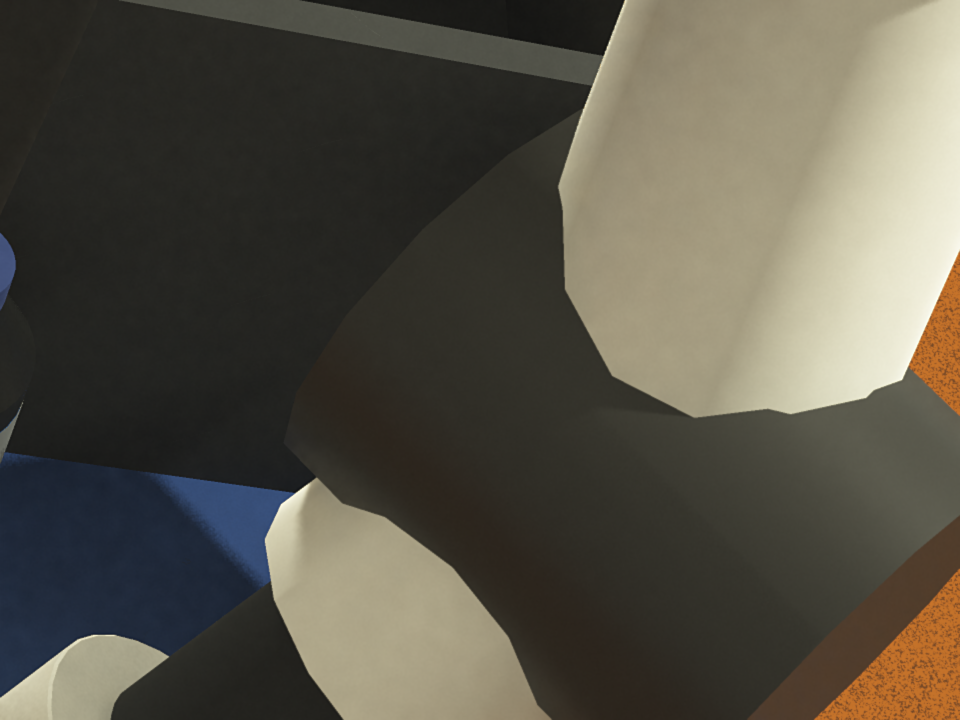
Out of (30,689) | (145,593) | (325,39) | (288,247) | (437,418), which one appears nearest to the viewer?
(437,418)

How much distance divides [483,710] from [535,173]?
0.106 metres

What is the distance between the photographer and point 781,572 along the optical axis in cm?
60.9

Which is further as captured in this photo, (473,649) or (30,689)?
(30,689)

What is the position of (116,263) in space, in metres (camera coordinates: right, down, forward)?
(-0.109, -0.029, 0.998)

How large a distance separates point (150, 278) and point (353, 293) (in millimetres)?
62

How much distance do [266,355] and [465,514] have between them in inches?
16.24

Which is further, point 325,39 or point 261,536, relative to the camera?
point 261,536

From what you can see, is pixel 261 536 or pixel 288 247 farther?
pixel 261 536

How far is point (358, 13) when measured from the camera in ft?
3.052

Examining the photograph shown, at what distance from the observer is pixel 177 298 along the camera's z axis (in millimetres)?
1014

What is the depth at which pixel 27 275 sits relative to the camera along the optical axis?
1.001 m

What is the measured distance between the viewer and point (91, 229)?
984 millimetres

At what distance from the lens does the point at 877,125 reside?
0.593m

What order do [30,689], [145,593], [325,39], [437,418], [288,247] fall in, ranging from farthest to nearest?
[145,593], [288,247], [325,39], [30,689], [437,418]

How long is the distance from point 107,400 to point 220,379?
0.123 ft

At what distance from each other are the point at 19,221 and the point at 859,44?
44.4 centimetres

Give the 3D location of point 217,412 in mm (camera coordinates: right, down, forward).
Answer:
(-84, 17, 1063)

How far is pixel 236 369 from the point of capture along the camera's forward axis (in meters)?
1.045

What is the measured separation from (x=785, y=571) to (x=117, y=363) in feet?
1.522

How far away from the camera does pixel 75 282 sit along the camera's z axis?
3.296ft

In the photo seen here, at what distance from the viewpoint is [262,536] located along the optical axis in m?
1.088

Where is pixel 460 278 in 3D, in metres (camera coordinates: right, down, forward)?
(-0.004, -0.015, 0.628)
